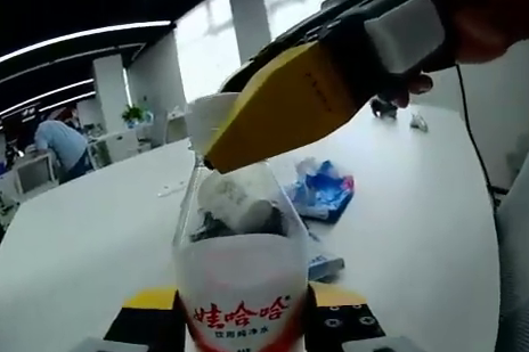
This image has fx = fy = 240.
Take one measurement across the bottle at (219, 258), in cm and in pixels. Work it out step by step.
Physical size ≈ 5.2 cm
Opposite edges: (173, 258), (306, 258)
Size in pixels = 306 - 173 = 133 px
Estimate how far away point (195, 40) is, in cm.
370.5
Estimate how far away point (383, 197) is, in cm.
33.4
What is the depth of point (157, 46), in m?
4.546
